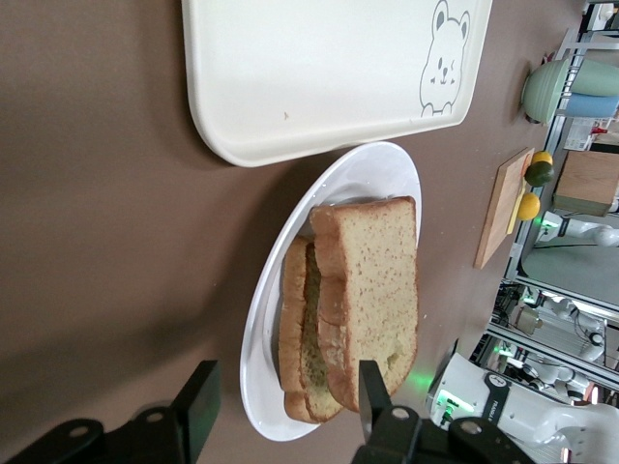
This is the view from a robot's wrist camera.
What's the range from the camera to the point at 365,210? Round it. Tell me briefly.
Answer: About 23 centimetres.
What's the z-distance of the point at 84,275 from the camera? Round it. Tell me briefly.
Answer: Looks like 14 centimetres.
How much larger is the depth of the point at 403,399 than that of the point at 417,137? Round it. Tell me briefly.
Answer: 28 centimetres behind.
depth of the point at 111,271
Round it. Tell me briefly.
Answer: Roughly 15 centimetres from the viewpoint.
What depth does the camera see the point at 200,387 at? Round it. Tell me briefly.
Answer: 13 centimetres.
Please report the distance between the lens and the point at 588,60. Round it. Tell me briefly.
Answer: The camera is 91 centimetres from the point at 588,60.
